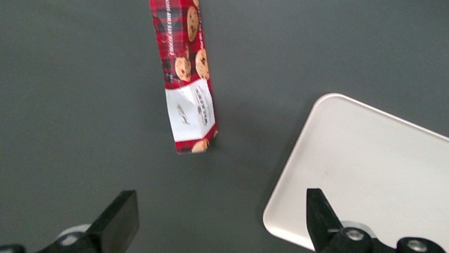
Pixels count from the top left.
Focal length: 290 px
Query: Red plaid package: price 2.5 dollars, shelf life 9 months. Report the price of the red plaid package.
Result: The red plaid package costs 2.5 dollars.
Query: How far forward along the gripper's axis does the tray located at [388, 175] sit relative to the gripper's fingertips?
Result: Approximately 29.4 cm.
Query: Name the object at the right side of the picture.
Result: A whitish tray
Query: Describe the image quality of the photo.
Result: Slightly soft and low resolution
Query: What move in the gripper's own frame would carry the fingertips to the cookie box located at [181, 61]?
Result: 6.2 cm left, 6.3 cm up, 21.9 cm forward.
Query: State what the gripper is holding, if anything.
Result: Nothing
